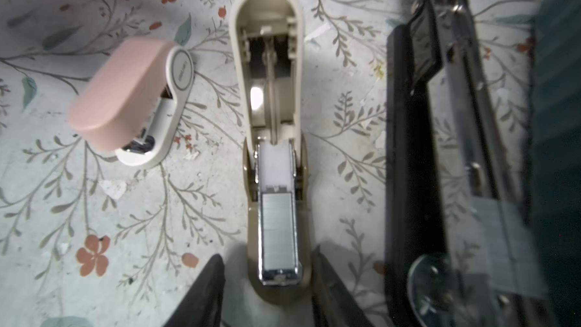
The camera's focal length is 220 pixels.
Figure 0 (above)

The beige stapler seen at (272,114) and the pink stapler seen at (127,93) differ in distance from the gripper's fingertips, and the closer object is the beige stapler.
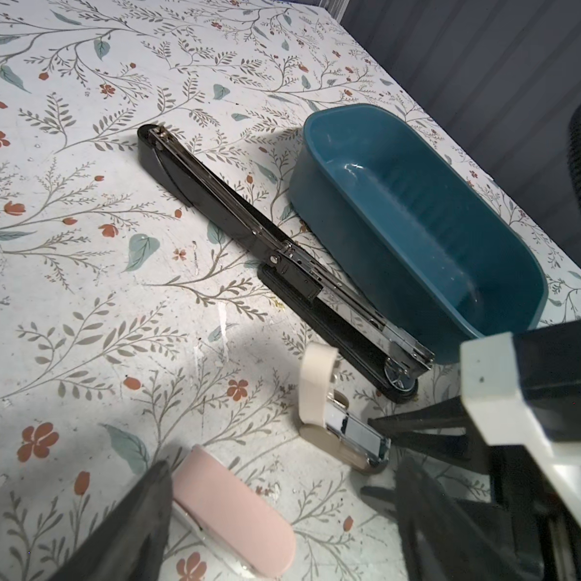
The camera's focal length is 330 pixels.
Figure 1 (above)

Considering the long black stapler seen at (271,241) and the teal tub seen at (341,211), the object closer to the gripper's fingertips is the long black stapler.
